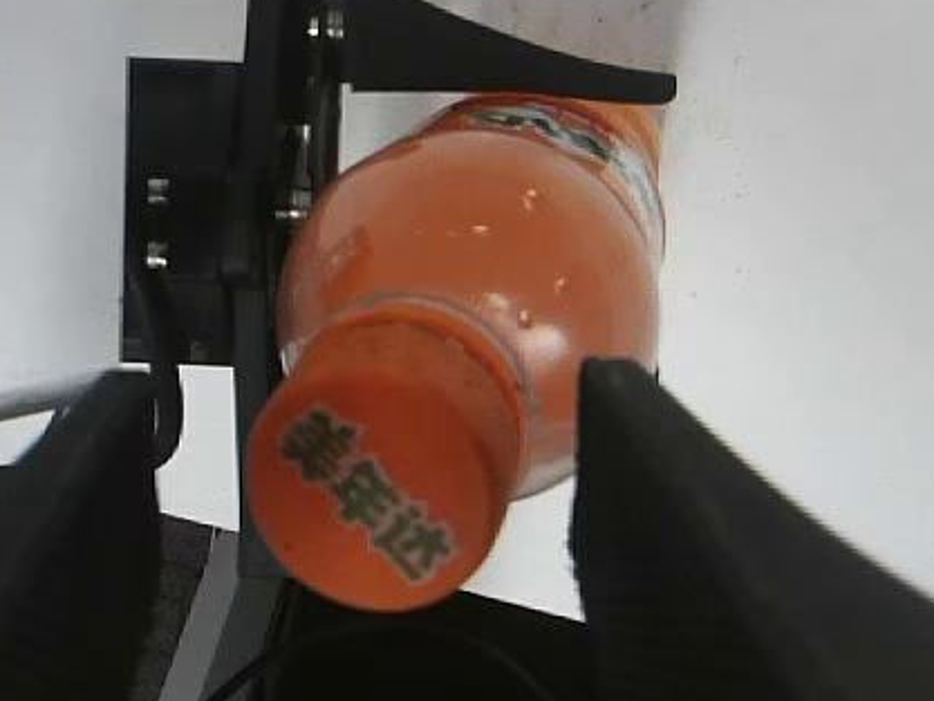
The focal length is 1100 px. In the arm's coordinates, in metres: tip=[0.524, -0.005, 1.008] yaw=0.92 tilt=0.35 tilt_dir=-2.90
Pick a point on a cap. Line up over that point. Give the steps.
Cap: pixel (379, 482)
Spot straight below the gripper: (368, 444)
Error right in the image: about 0.004 m
Error up in the image: about -0.001 m
Image right, in the arm's axes = (cos(yaw), sin(yaw)) = (cos(0.92), sin(0.92)) = (0.606, 0.796)
Image up, in the arm's axes = (-sin(yaw), cos(yaw)) = (-0.796, 0.606)
Move = error right * image right + error up * image up = 0.004 * (0.606, 0.796) + (-0.001) * (-0.796, 0.606) = (0.003, 0.003) m
Target = tip + move = (0.524, -0.005) + (0.003, 0.003) = (0.527, -0.002) m
Distance to move = sqrt(0.003^2 + 0.003^2) = 0.004 m
Lined up before moving (within 0.02 m)? 0.004 < 0.02, so yes
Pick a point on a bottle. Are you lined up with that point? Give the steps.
Bottle: pixel (518, 242)
Spot straight below the gripper: (368, 444)
Error right in the image: about 0.012 m
Error up in the image: about 0.015 m
Image right, in the arm's axes = (cos(yaw), sin(yaw)) = (cos(0.92), sin(0.92)) = (0.606, 0.796)
Image up, in the arm's axes = (-sin(yaw), cos(yaw)) = (-0.796, 0.606)
Move = error right * image right + error up * image up = 0.012 * (0.606, 0.796) + 0.015 * (-0.796, 0.606) = (-0.005, 0.019) m
Target = tip + move = (0.524, -0.005) + (-0.005, 0.019) = (0.519, 0.014) m
Distance to move = sqrt((-0.005)^2 + 0.019^2) = 0.01965 m
Lined up (within 0.02 m)? 0.01965 < 0.02, so yes
